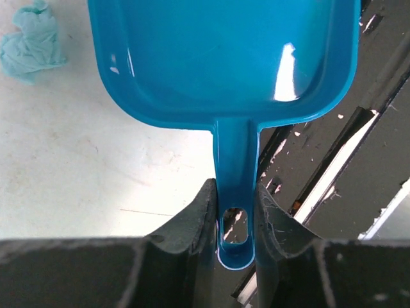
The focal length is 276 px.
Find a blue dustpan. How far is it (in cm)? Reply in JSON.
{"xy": [225, 57], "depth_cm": 13.2}
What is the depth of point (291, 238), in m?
0.075
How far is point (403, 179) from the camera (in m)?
0.249
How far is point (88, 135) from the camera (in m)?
0.236
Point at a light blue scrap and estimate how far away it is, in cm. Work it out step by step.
Location: (32, 45)
Endpoints: (0, 60), (57, 27)
Apparent size = sqrt((57 - 0)^2 + (60 - 27)^2) = 66 px
Real size ≈ 4.7 cm
Depth = focal length * real size / apparent size = 276 * 4.7 / 66 = 19.7 cm
